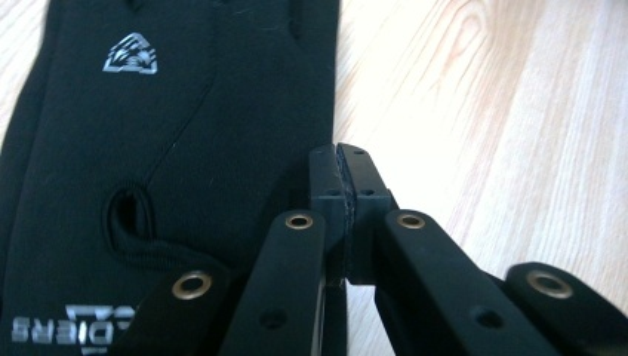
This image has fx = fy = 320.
**Question:** Please work out how wide the small white triangular logo is. A rough figure will do.
**Answer:** Maybe 15mm.

**Question:** the depth at the small white triangular logo? A rough figure will do.
**Answer:** 116mm, roughly.

